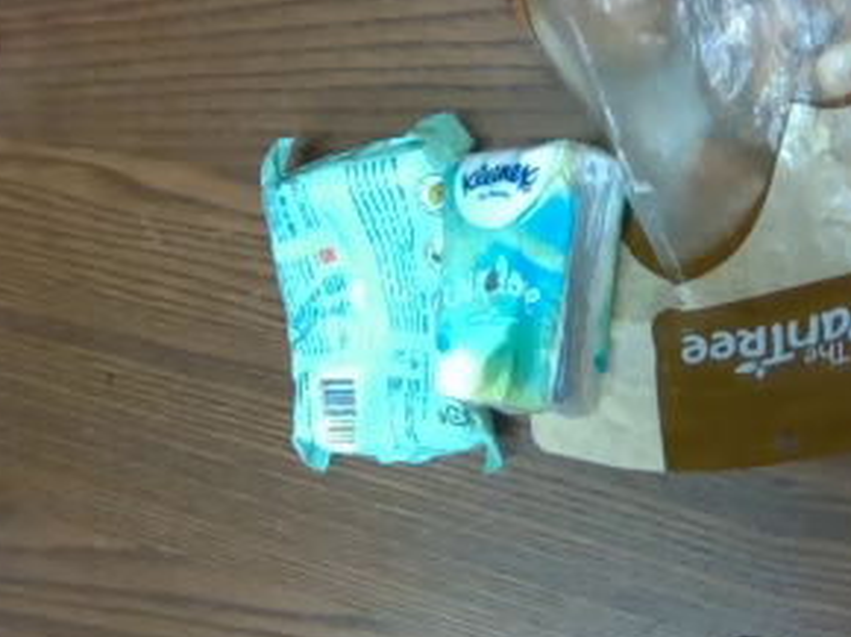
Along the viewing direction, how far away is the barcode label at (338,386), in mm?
334 mm
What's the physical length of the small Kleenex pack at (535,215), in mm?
74 mm
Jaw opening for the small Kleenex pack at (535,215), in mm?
49 mm
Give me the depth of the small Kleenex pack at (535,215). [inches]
10.2 in
